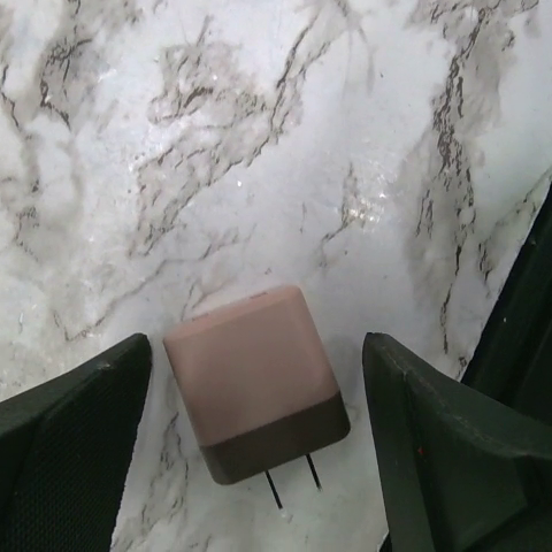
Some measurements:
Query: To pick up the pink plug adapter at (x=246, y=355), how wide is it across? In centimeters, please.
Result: 4.2 centimeters wide.
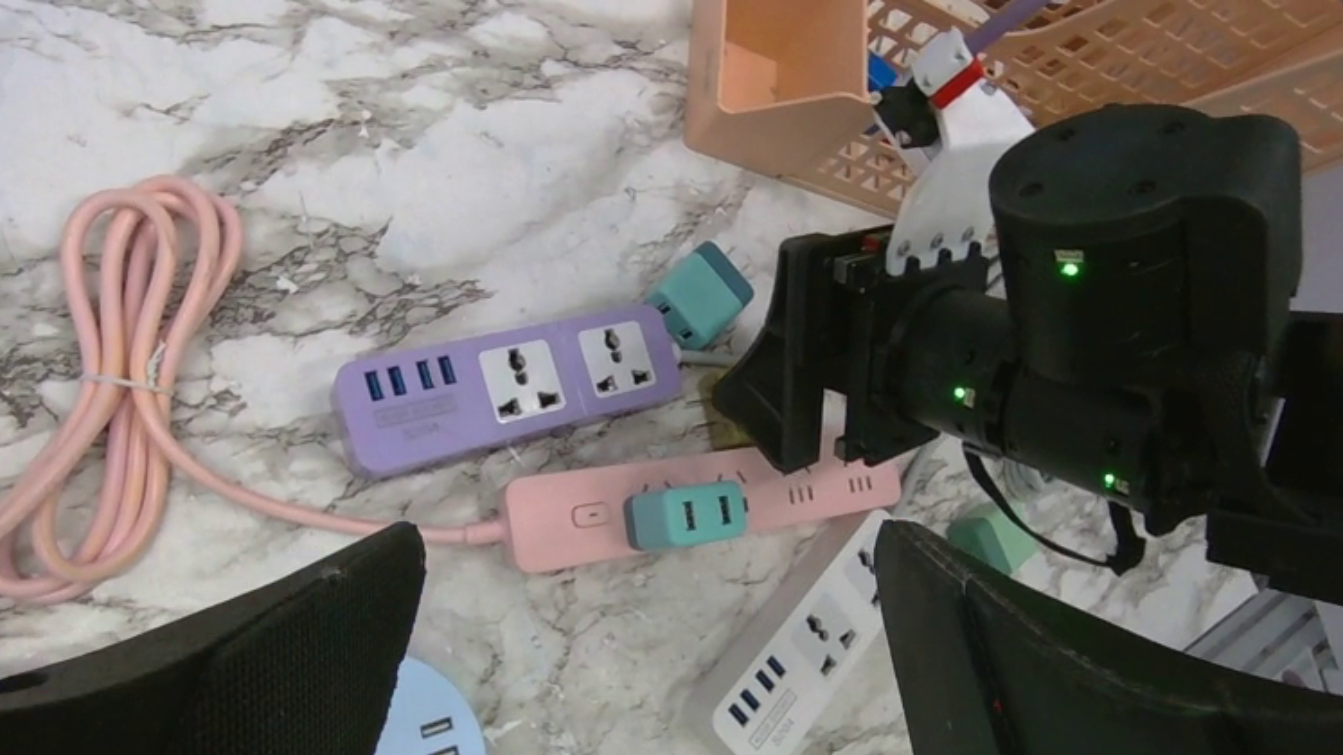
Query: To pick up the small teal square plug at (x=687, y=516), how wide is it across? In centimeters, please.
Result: 2.5 centimeters wide.
